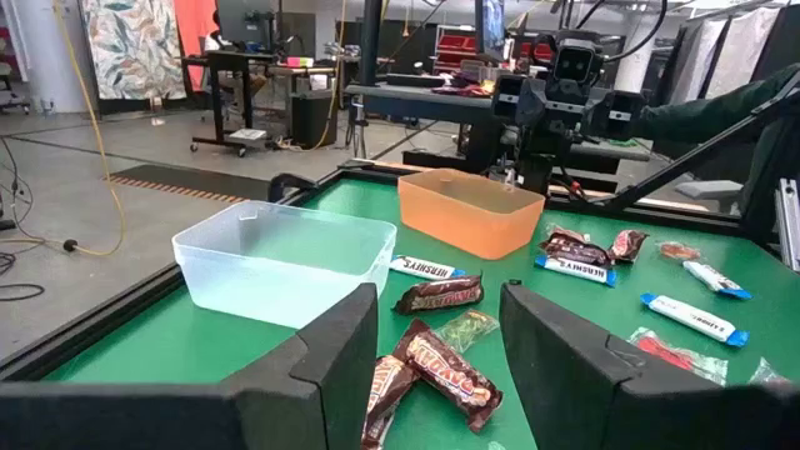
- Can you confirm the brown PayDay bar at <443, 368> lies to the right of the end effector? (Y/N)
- Y.
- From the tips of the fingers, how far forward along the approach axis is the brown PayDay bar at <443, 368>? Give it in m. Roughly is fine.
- 0.15 meters.
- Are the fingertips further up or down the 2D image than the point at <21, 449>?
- Up.
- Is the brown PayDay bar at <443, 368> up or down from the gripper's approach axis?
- Down.
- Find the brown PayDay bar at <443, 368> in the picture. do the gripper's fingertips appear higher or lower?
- Higher.
